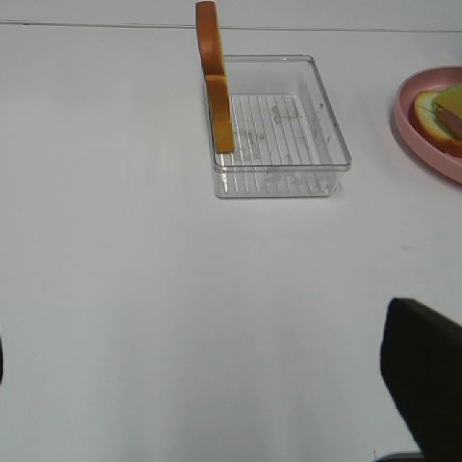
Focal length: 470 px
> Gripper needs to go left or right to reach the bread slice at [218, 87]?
That's right.
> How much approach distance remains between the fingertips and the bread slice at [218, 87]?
Roughly 0.369 m.
